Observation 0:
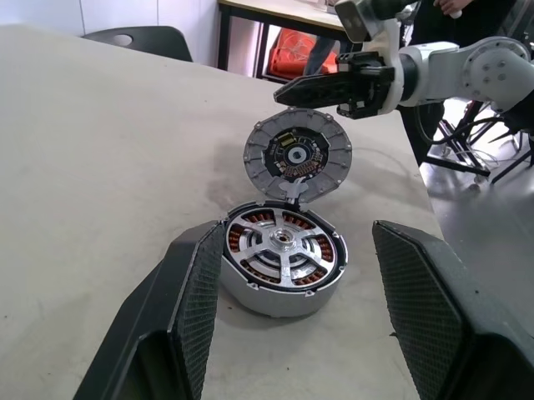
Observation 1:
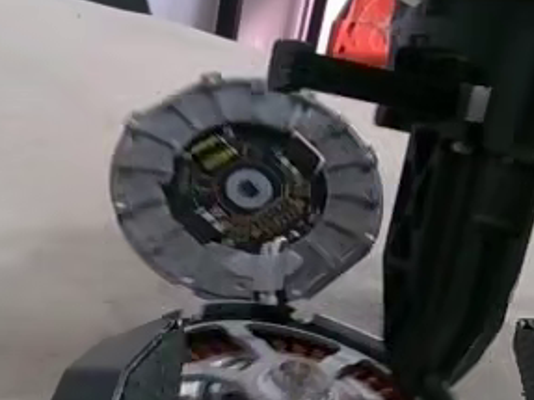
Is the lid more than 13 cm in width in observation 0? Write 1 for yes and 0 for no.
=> 0
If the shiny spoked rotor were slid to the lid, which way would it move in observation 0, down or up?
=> up
